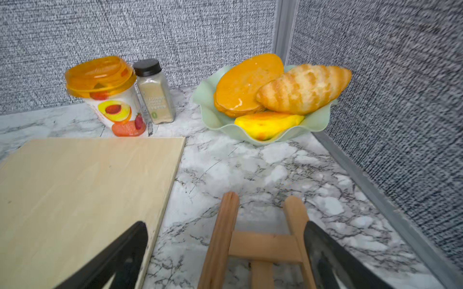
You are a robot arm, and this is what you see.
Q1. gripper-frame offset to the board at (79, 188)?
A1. 21.4 cm left; 7.6 cm down; 11.8 cm forward

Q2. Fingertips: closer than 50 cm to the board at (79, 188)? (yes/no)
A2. yes

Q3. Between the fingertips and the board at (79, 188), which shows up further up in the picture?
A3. the board at (79, 188)

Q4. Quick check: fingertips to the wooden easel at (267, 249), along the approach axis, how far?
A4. ~2.9 cm

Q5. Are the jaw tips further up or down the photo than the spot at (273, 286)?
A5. up

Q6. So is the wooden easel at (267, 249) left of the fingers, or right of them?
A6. right

